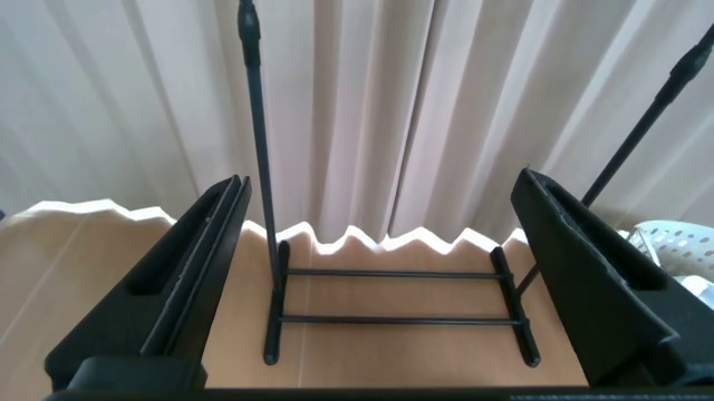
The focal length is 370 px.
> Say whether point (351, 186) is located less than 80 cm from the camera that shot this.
No.
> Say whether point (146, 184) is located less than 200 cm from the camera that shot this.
Yes.
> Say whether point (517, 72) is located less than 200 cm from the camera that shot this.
Yes.
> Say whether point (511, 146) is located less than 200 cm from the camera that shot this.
Yes.
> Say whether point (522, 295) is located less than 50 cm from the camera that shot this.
No.
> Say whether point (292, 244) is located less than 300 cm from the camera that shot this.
Yes.
